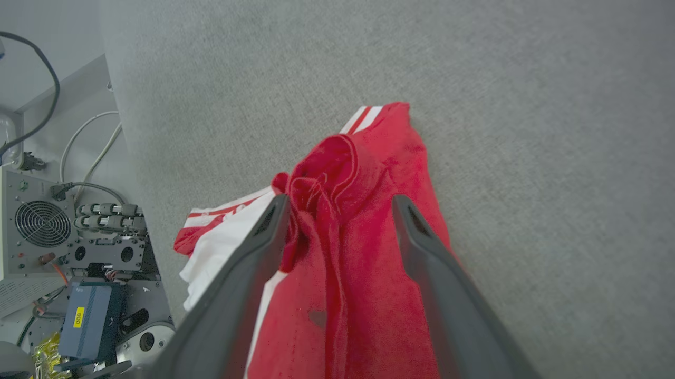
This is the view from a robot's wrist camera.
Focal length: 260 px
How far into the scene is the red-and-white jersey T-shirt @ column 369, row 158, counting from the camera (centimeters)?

15.2 cm

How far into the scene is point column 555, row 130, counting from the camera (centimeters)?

15.4 cm

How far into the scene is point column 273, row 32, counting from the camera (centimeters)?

22.6 cm

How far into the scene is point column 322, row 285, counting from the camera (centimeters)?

13.7 cm

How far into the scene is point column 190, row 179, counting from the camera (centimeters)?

20.8 cm

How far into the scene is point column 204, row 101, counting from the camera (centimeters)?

22.5 cm

